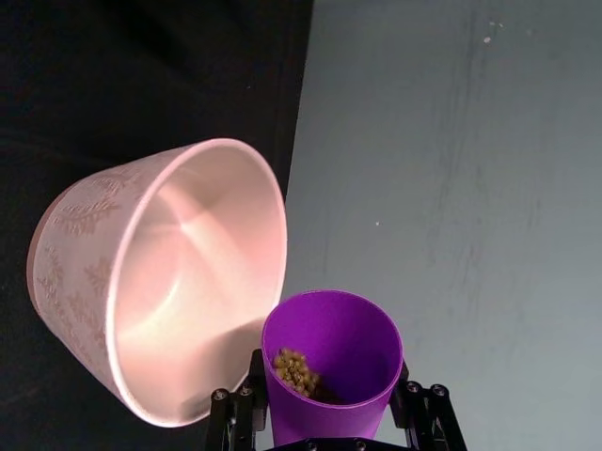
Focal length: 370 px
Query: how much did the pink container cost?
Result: Can't tell its price from the photo.
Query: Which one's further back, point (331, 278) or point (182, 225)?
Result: Point (331, 278)
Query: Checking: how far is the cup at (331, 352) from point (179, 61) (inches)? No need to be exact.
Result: 9 inches
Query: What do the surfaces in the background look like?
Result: There's a black area on the left and a plain grey, slightly scuffed surface on the right.
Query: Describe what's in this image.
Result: A black gripper holds a purple cup with small tan-brown grains or beads in it, next to an empty pale pink container with a raised leaf pattern.
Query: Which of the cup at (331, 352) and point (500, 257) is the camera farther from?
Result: Point (500, 257)
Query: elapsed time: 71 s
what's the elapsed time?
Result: 71 s
